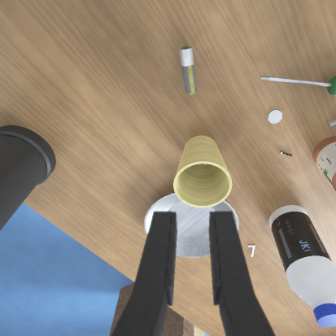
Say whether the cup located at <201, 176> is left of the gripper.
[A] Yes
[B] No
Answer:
B
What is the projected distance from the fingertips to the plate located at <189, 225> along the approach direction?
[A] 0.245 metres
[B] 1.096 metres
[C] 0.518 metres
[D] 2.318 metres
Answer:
A
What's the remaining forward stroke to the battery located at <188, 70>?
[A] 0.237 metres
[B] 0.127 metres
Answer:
A
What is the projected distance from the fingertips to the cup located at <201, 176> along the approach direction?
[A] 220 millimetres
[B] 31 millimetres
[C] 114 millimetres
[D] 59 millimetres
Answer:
A
